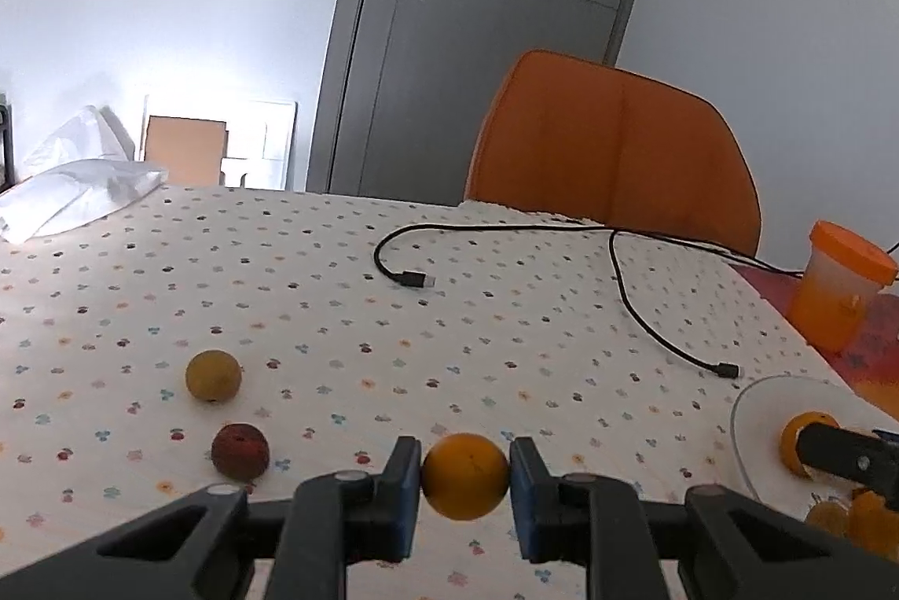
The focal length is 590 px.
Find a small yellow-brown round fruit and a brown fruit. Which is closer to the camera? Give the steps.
Small yellow-brown round fruit: pixel (464, 466), depth ≈ 13.2 cm
Brown fruit: pixel (241, 452), depth ≈ 23.2 cm
Compare the depths: 13.2 < 23.2
Closer to the camera: small yellow-brown round fruit
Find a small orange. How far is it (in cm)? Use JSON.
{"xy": [875, 527], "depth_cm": 25.7}
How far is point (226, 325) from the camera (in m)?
0.329
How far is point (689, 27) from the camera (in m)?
1.398
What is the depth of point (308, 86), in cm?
158.2
